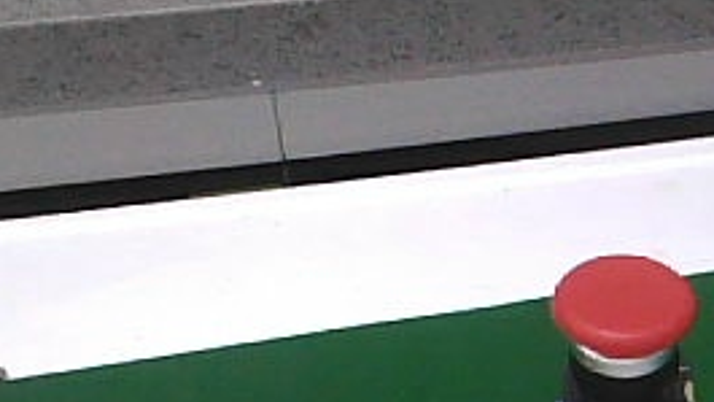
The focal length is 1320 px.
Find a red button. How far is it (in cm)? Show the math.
Location: (629, 308)
Opposite edges: (553, 307), (696, 307)
Span in the image = 696 − 553 = 143 px
Real span ≈ 3.6 cm
Depth = focal length × real span ÷ span in the image = 1320 × 3.6 ÷ 143 = 33.2 cm
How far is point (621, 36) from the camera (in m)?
0.592
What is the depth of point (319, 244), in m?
0.589
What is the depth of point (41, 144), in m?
0.589
